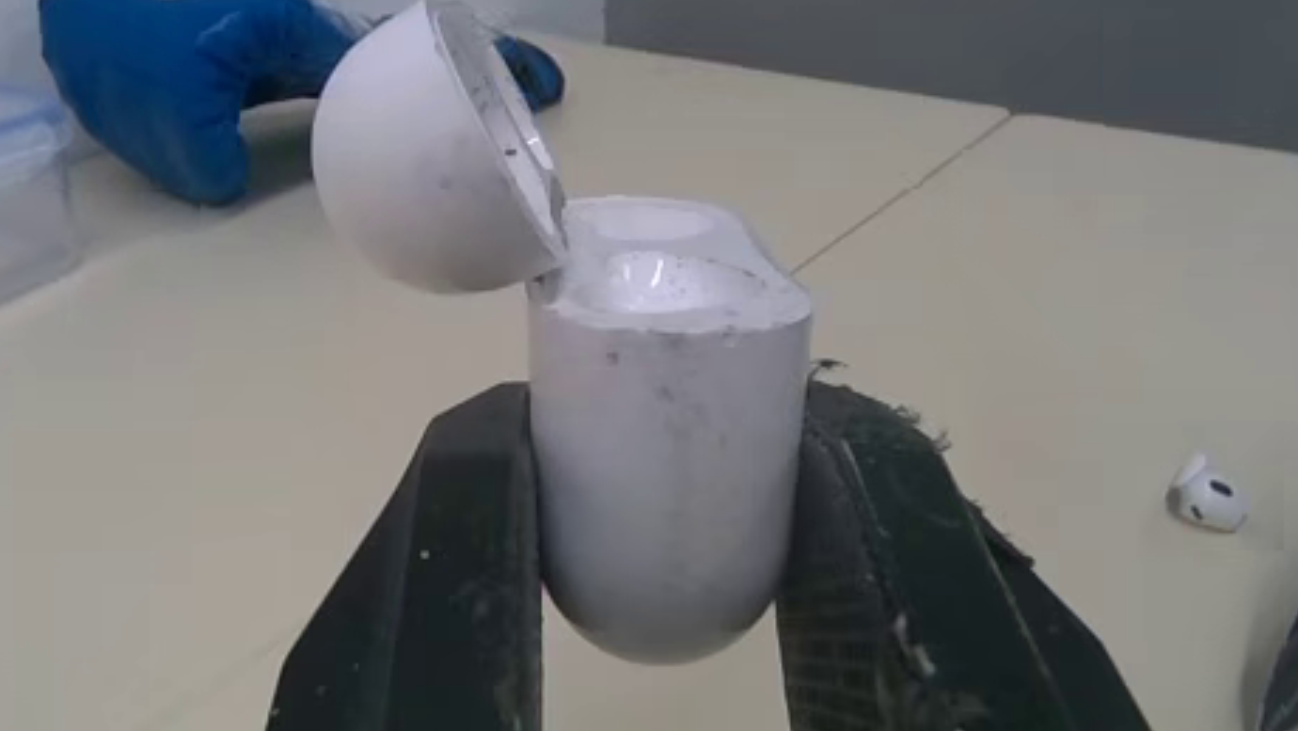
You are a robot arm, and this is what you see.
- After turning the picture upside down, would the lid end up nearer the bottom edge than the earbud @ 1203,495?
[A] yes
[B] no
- [A] yes
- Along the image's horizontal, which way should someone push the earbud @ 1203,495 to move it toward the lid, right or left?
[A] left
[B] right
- [A] left
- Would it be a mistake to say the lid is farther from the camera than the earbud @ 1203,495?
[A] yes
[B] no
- [A] yes
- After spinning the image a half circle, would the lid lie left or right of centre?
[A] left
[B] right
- [B] right
